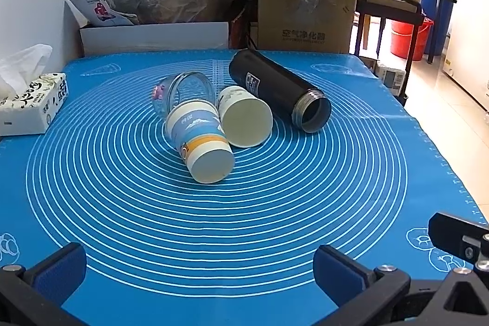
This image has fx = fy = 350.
**Question:** Planning a pinch grasp on the white paper cup at (194, 130): how wide is it? A rough figure will do. Write numbers in words.
**Answer:** five centimetres

**Question:** the depth at the black flask? A rough figure will do. Write numbers in words.
**Answer:** forty-five centimetres

**Question:** Work out which of the tissue box at (29, 111) and the white paper cup at (194, 130) is closer to the camera.
**Answer:** the white paper cup

**Question:** Roughly how long would you say the white paper cup at (194, 130) is? A rough figure will do. Write numbers in words.
**Answer:** ten centimetres

